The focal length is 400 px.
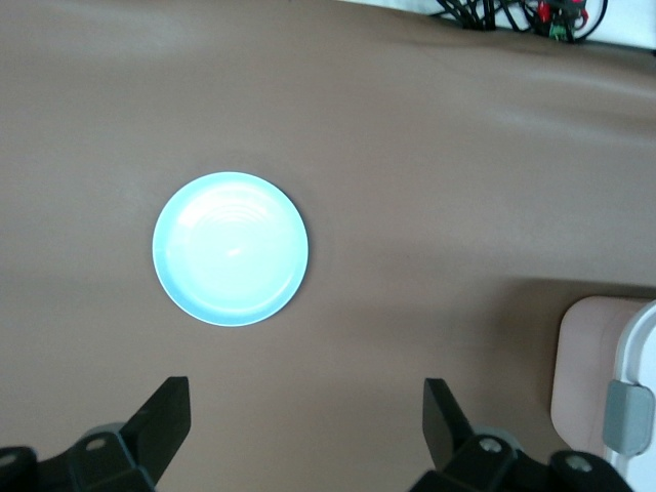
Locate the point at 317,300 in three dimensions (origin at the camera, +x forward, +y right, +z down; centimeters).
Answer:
(50.1, -1.8, 6.3)

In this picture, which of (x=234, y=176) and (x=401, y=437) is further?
(x=401, y=437)

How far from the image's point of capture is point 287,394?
0.505 meters

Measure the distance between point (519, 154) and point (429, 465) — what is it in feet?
1.377

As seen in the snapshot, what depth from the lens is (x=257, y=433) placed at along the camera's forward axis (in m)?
0.506

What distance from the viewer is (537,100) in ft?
1.637

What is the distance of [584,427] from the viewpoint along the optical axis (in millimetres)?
436

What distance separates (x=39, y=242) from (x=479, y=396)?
587mm

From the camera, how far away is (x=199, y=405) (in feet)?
1.643

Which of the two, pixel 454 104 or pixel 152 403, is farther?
pixel 454 104

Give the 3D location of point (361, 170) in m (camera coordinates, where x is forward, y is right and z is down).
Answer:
(0.495, 0.037, -0.099)

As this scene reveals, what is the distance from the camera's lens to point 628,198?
51.0 cm

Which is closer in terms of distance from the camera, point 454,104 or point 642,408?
point 642,408

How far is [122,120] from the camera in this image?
48.0 centimetres

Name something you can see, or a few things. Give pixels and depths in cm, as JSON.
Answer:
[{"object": "blue plate", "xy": [231, 249], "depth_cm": 48.9}, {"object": "pale lidded box", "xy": [605, 380], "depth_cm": 39.6}]

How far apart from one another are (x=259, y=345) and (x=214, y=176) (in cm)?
21.6

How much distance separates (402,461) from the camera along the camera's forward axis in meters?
0.516

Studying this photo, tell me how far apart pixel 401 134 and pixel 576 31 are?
0.871 feet
